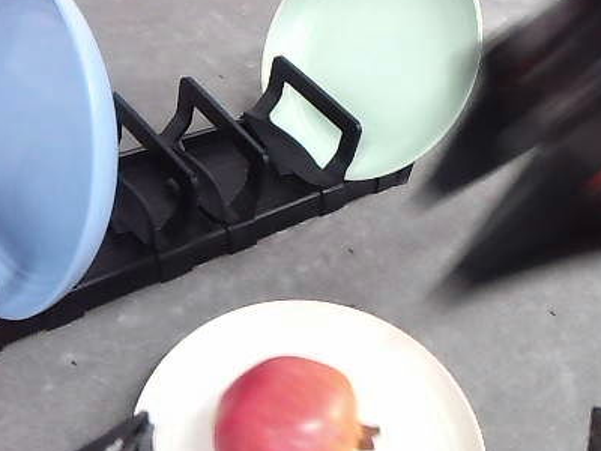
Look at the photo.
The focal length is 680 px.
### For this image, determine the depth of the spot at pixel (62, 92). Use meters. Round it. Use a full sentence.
Along the camera's viewing axis, the spot at pixel (62, 92) is 0.39 meters out.

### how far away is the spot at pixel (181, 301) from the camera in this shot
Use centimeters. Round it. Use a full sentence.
The spot at pixel (181, 301) is at a depth of 48 centimeters.

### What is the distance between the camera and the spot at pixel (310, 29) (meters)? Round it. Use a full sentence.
Along the camera's viewing axis, the spot at pixel (310, 29) is 0.62 meters out.

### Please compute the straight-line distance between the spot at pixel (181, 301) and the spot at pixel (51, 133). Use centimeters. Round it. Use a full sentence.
Measured point to point, the spot at pixel (181, 301) and the spot at pixel (51, 133) are 14 centimeters apart.

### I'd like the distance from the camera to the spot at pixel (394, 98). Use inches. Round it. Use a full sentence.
The spot at pixel (394, 98) has a depth from the camera of 23 inches.

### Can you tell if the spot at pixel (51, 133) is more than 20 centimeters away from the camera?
Yep.

